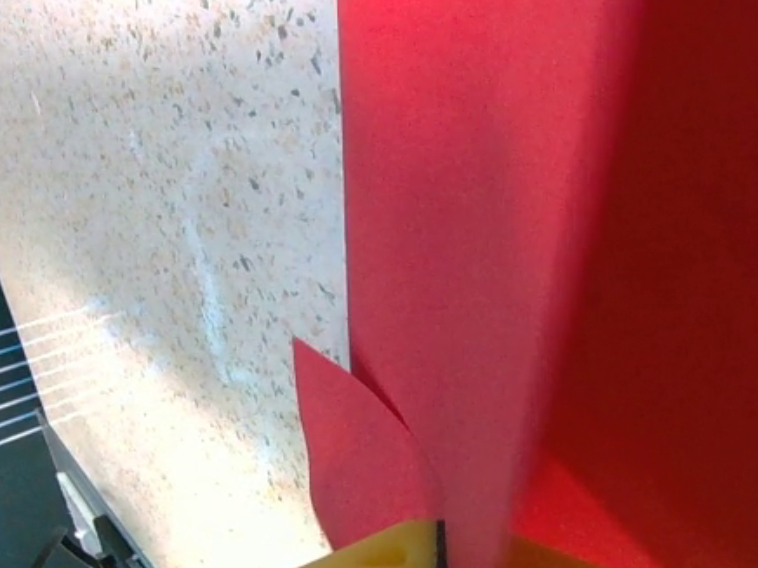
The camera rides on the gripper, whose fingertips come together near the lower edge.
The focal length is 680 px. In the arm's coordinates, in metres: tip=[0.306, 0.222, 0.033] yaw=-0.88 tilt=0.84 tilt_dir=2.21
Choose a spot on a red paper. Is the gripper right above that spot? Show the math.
Red paper: at (668, 125)
Where the gripper would land: (570, 469)
Gap right in the image ≈ 0.017 m
Gap up in the image ≈ 0.058 m
Image right, in the arm's axes = (cos(yaw), sin(yaw)) = (cos(-0.88), sin(-0.88)) = (0.637, -0.771)
Image up, in the arm's axes = (-sin(yaw), cos(yaw)) = (0.771, 0.637)
Move = gap right * image right + gap up * image up = 0.017 * (0.637, -0.771) + 0.058 * (0.771, 0.637) = (0.056, 0.024) m
Target = tip + move = (0.306, 0.222) + (0.056, 0.024) = (0.362, 0.246) m
Length of the move = sqrt(0.056^2 + 0.024^2) = 0.061 m
Lined up (within 0.02 m)? 0.061 >= 0.02, so no
